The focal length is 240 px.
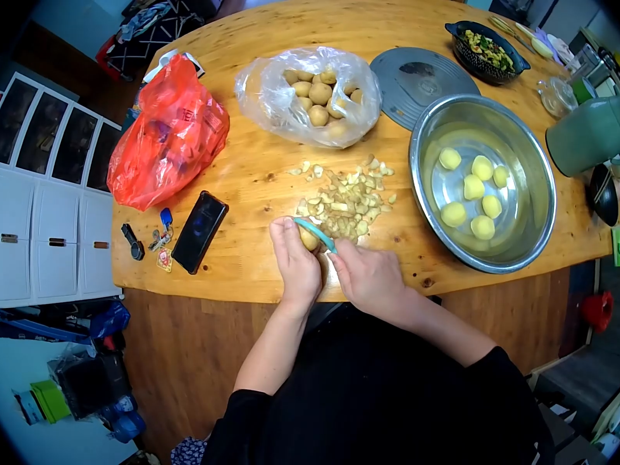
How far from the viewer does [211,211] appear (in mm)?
474

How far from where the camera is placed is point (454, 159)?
359 millimetres

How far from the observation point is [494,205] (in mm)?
335

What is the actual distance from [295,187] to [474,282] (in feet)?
1.26

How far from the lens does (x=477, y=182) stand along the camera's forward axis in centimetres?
34.3

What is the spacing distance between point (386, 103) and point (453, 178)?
203 mm

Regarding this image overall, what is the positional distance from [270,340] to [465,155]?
1.617ft

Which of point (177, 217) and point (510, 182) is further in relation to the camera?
point (177, 217)

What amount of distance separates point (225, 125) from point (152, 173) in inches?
7.54

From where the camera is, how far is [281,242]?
13.74 inches

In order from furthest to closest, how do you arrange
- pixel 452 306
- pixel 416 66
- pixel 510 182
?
pixel 452 306 > pixel 416 66 > pixel 510 182

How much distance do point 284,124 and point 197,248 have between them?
0.31 meters

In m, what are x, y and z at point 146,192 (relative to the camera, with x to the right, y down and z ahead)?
(-0.342, -0.085, 0.410)

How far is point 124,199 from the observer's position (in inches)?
15.92

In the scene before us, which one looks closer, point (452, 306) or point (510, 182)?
point (510, 182)

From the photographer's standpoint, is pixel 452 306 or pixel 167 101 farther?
pixel 452 306

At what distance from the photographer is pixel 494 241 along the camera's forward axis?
354 millimetres

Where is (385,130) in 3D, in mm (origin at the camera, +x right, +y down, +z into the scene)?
(146, -202, 422)

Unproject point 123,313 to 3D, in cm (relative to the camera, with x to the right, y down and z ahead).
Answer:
(-147.8, 62.4, 137.5)

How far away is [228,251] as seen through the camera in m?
0.46

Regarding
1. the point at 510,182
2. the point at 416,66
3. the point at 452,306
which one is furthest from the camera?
the point at 452,306

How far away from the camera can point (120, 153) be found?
359 millimetres

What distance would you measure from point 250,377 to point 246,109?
44.4cm
